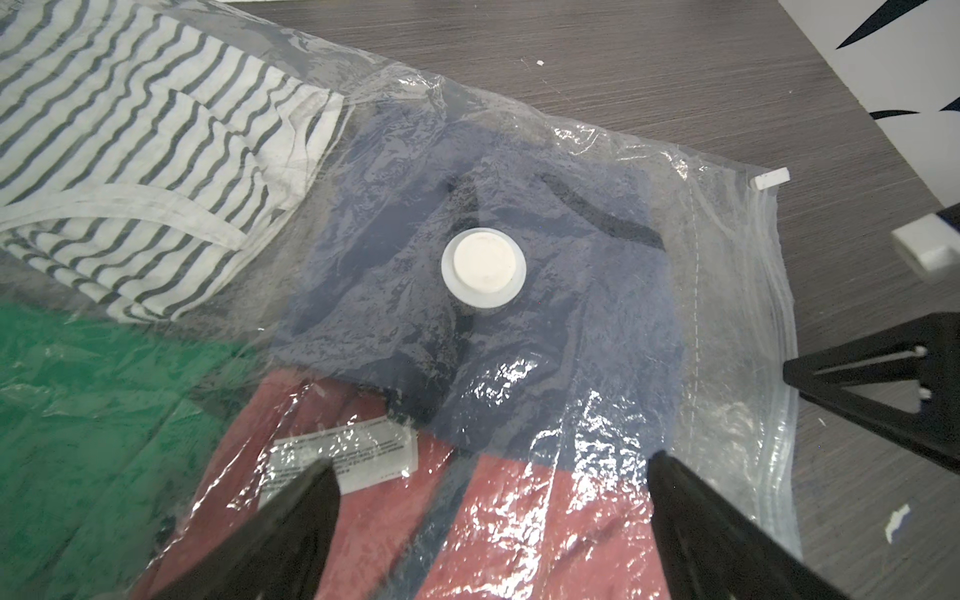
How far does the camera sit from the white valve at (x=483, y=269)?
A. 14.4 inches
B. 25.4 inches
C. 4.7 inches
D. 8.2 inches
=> D
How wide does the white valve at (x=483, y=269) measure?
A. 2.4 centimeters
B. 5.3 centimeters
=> B
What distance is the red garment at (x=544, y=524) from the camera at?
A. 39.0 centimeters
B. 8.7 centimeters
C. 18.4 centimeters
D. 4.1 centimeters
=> C
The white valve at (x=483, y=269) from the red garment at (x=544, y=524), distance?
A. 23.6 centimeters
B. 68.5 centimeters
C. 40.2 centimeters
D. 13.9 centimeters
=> D
